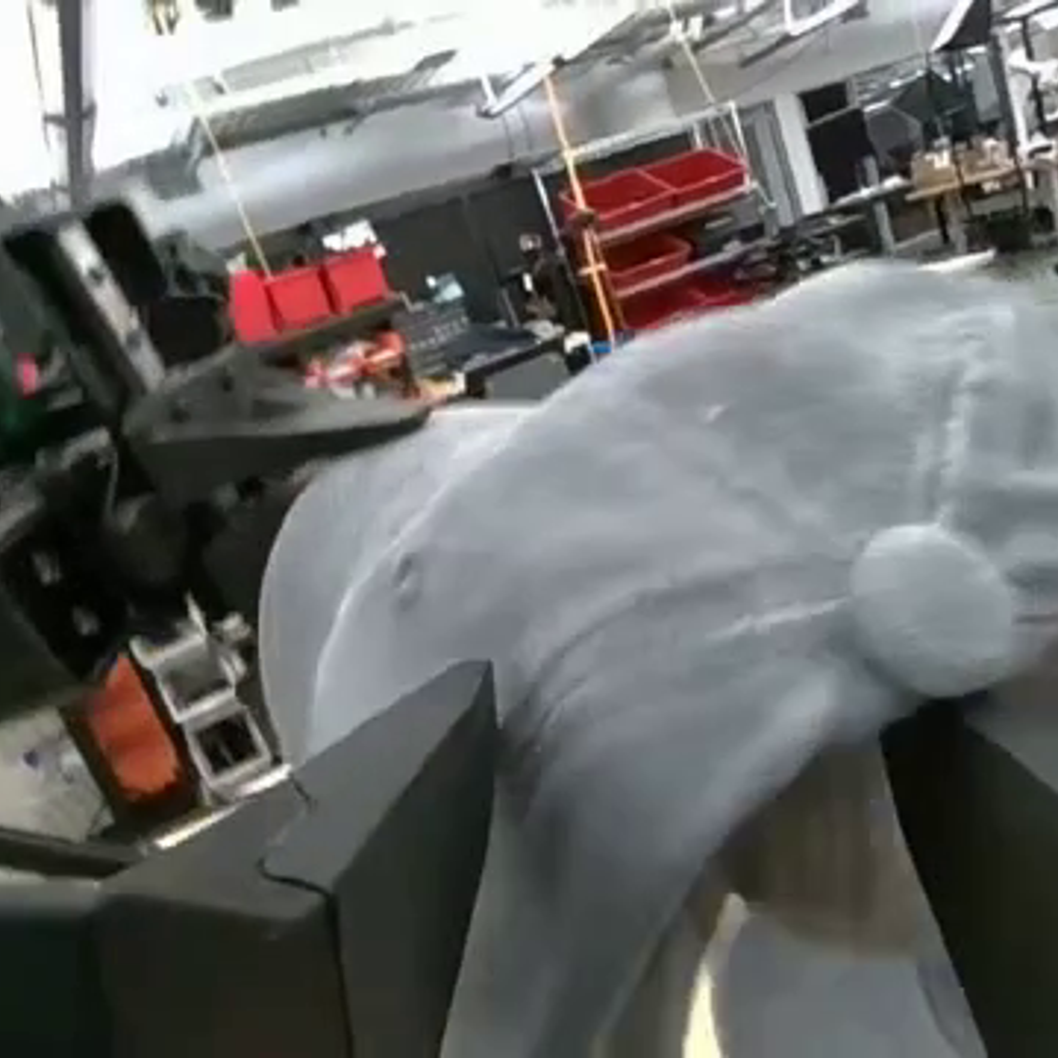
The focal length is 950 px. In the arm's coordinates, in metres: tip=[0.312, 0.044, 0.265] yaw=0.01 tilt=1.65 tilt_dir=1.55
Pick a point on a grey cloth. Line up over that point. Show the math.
Grey cloth: at (886, 498)
Where the gripper would land: (683, 696)
Gap right in the image ≈ 0.029 m
Gap up in the image ≈ 0.000 m
Image right, in the arm's axes = (cos(yaw), sin(yaw)) = (cos(0.01), sin(0.01)) = (1.000, 0.010)
Image up, in the arm's axes = (-sin(yaw), cos(yaw)) = (-0.010, 1.000)
Move = gap right × image right + gap up × image up = 0.029 × (1.000, 0.010) + 0.000 × (-0.010, 1.000) = (0.029, 0.000) m
New position = tip + move = (0.312, 0.044) + (0.029, 0.000) = (0.341, 0.044) m
Distance to move = √(0.029² + 0.000²) = 0.029 m
Lined up before moving (within 0.02 m)? 0.029 ≥ 0.02, so no
